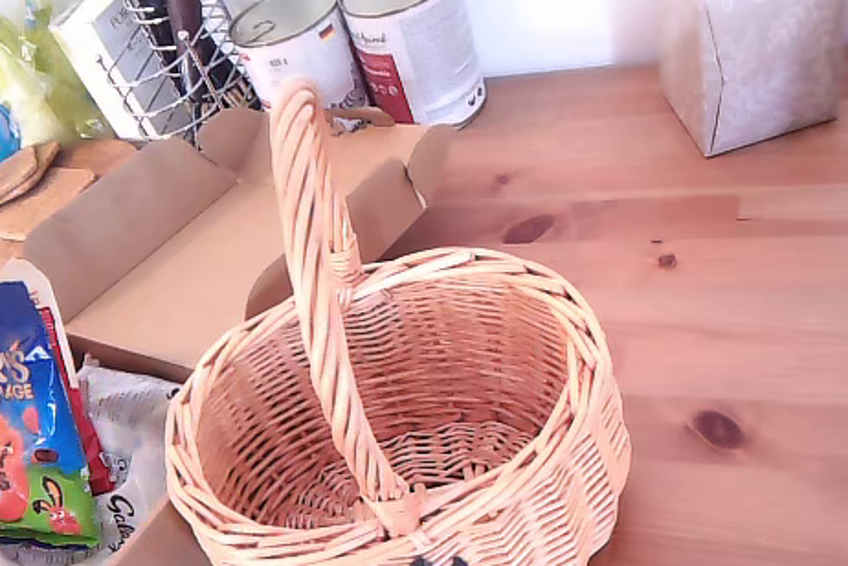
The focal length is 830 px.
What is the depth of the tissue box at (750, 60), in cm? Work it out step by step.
Actual span ≈ 13.4 cm
Opposite edges: (658, 60), (843, 60)
Span in pixels = 843 - 658 = 185 px
Depth = focal length · actual span / span in pixels = 830 · 13.4 / 185 = 60.1 cm
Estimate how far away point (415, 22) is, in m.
0.667
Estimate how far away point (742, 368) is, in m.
0.483
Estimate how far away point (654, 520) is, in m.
0.435
